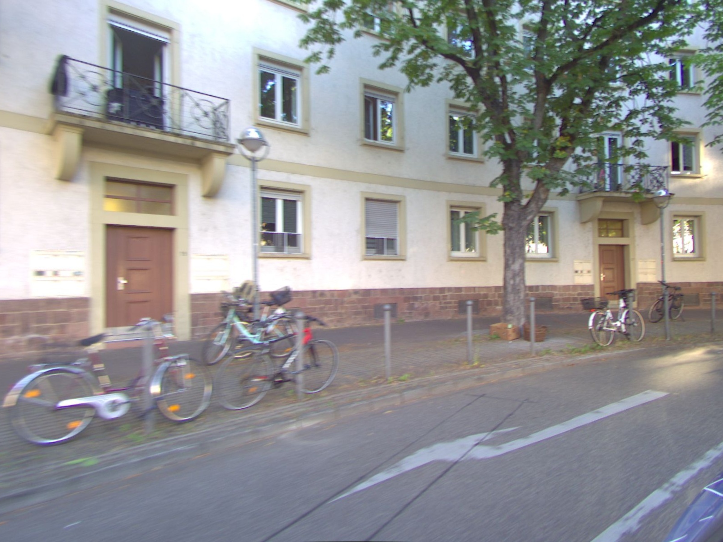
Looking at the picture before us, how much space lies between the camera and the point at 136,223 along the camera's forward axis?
29.0ft

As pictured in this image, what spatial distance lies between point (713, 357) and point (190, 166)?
10638 millimetres

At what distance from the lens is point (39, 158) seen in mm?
7815

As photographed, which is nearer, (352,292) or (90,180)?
(90,180)

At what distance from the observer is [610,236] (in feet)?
52.0

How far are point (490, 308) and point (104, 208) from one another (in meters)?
10.8

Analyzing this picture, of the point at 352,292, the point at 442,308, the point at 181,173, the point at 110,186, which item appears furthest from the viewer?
the point at 442,308

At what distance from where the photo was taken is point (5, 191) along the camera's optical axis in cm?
747

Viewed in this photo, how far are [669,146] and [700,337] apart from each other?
9.64m

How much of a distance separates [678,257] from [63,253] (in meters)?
18.9

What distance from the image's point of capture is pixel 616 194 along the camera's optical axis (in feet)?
49.6

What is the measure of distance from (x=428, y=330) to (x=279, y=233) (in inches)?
170

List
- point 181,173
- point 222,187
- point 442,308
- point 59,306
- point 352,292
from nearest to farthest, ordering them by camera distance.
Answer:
point 59,306 < point 181,173 < point 222,187 < point 352,292 < point 442,308

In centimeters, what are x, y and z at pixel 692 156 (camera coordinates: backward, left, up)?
(-1693, -1247, 416)

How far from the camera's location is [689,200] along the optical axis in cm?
1657

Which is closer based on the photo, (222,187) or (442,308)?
(222,187)

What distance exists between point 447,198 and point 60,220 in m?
9.84

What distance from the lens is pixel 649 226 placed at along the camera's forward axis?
1624 centimetres

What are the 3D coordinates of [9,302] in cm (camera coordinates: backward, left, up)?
(-745, 587, -51)

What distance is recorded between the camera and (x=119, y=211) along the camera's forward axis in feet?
28.4

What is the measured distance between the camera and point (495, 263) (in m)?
14.3

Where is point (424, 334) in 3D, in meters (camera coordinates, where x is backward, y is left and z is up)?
(-10.27, -1.45, -1.40)

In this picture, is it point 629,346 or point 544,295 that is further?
point 544,295
